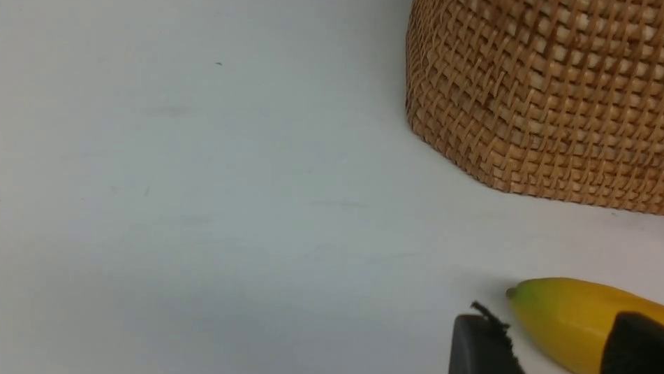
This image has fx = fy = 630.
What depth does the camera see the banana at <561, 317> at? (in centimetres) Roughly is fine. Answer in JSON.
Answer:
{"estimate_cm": 23}
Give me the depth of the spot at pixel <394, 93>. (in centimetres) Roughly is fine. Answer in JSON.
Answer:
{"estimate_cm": 35}
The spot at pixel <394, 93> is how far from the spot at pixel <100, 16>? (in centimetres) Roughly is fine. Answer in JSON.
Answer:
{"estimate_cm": 17}
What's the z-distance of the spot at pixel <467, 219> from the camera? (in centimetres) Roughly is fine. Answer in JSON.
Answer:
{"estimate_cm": 29}
